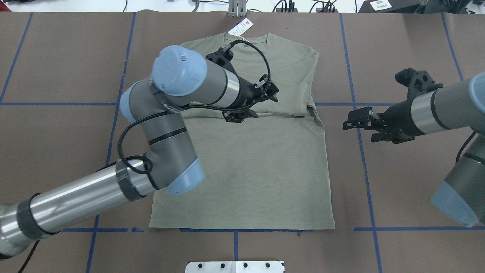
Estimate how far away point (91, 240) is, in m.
0.739
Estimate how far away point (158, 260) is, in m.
0.728
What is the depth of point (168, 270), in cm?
71.7
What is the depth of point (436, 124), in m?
0.466
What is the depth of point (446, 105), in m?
0.441
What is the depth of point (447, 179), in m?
0.483
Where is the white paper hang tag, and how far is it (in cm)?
(243, 25), 101.7 cm
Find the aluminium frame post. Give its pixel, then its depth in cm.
(237, 8), 98.9 cm
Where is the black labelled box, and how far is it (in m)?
(374, 6), 1.106 m
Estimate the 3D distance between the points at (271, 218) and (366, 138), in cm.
40.2
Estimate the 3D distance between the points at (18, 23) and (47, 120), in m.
0.467
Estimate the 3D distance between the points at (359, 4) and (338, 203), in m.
0.916
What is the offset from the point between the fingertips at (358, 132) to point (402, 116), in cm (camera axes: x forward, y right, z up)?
-15.9, 1.9, 2.9
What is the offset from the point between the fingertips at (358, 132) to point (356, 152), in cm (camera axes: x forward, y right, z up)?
16.9, 6.8, -6.2
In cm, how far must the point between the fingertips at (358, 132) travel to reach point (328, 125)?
20.3
